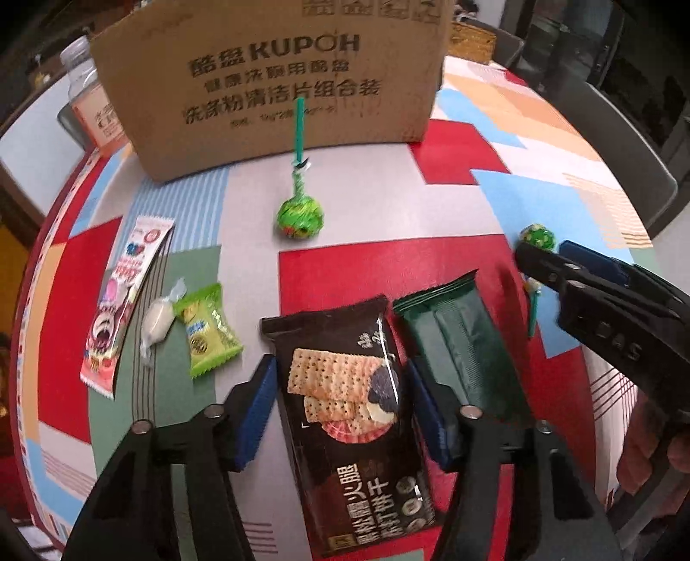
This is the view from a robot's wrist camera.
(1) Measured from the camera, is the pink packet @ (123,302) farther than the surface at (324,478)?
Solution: yep
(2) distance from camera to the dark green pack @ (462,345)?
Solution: about 0.118 m
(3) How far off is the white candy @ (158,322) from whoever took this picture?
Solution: about 0.119 m
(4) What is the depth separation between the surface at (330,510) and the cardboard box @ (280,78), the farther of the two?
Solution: about 0.039 m
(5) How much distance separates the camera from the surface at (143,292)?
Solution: about 0.138 m
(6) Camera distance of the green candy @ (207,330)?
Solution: about 0.116 m
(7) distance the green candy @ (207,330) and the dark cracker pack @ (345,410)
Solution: about 0.074 m
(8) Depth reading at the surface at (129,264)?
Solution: about 0.135 m
